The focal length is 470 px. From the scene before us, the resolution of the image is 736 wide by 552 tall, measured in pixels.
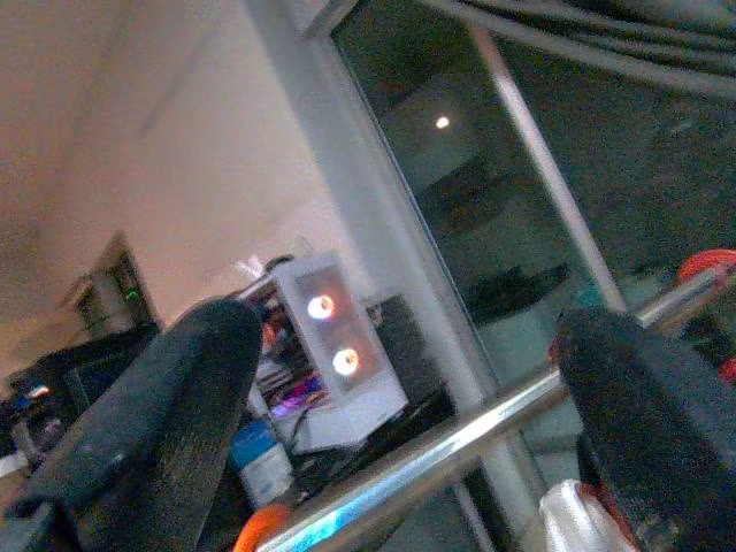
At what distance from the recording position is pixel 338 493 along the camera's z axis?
18.7cm

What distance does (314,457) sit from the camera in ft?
3.35

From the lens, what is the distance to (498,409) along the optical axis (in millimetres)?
214

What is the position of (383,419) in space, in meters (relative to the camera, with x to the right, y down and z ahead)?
(0.030, 0.318, 1.034)

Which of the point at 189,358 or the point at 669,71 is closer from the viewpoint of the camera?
the point at 189,358

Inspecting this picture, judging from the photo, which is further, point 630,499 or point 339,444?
point 339,444

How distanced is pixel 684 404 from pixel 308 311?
986 millimetres

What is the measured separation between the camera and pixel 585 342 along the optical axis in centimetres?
9.1

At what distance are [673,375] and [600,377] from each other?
13 millimetres

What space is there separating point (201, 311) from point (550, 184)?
1.31 metres

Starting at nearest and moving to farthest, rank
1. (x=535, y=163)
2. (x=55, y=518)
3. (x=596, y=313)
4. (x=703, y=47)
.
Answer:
(x=55, y=518), (x=596, y=313), (x=703, y=47), (x=535, y=163)

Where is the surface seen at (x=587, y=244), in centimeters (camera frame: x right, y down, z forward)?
(57.3, -8.3, 122.4)

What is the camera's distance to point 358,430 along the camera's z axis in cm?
98.8

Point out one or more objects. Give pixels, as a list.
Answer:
- rail [460,444]

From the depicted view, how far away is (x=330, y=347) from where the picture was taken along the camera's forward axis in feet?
3.40

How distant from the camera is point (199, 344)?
7.7 cm

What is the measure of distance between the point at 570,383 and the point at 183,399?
0.244 ft

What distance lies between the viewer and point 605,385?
8.2 centimetres
